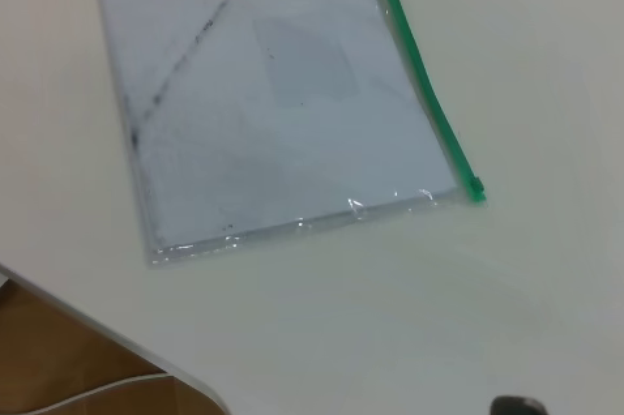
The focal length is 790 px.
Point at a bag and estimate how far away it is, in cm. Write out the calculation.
Position in the image: (272, 84)
Endpoints: (120, 104), (399, 48)
Span in pixels = sqrt((399 - 120)^2 + (104 - 48)^2) = 285 px
True span: about 22.1 cm
Depth = focal length * true span / span in pixels = 790 * 22.1 / 285 = 61.3 cm
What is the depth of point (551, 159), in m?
0.595
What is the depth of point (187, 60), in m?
0.614
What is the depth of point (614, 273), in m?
0.546
